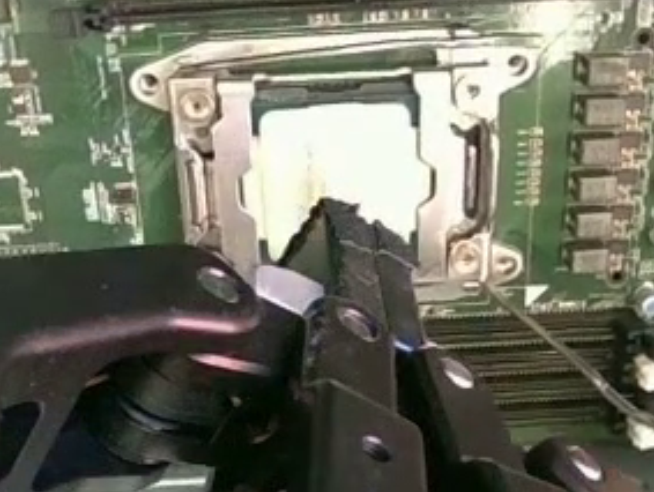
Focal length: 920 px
Prompt: How far does the thin metal lever seen at (x=597, y=382) lie from the point of view of this shot?
1. 49 cm 2. 27 cm 3. 89 cm
Response: 2. 27 cm

Prompt: Which is closest to the camera between the point at (x=8, y=95) and the point at (x=112, y=375)?
1. the point at (x=8, y=95) 2. the point at (x=112, y=375)
Response: 2. the point at (x=112, y=375)

Prompt: is the point at (x=613, y=229) closer than 20 cm to the camera
1. Yes 2. No
Response: 2. No

Prompt: Range to the point at (x=114, y=176)?
1. 5 cm 2. 25 cm 3. 11 cm
Response: 2. 25 cm

Prompt: What depth does the camera see the point at (x=421, y=158) at?
1. 24 cm 2. 14 cm
Response: 1. 24 cm

Prompt: Measure the straight-line distance from the point at (x=8, y=227) to the thin metal lever seen at (x=597, y=382).
1. 27 cm 2. 17 cm 3. 11 cm
Response: 2. 17 cm

Prompt: How far does the point at (x=389, y=174) lie from the point of view of this shot?
1. 17 cm 2. 24 cm 3. 34 cm
Response: 2. 24 cm

